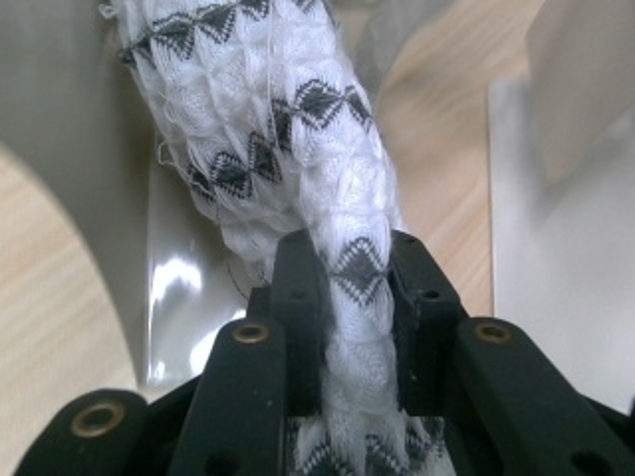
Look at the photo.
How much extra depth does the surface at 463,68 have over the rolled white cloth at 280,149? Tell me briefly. Looks like 103 millimetres.
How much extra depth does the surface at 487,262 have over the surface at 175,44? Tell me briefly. Looks like 60 millimetres.
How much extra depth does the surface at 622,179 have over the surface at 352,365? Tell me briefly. Looks like 96 millimetres.
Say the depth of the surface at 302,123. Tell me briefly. 88 millimetres.
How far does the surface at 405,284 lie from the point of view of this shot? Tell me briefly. Estimated at 82 millimetres.
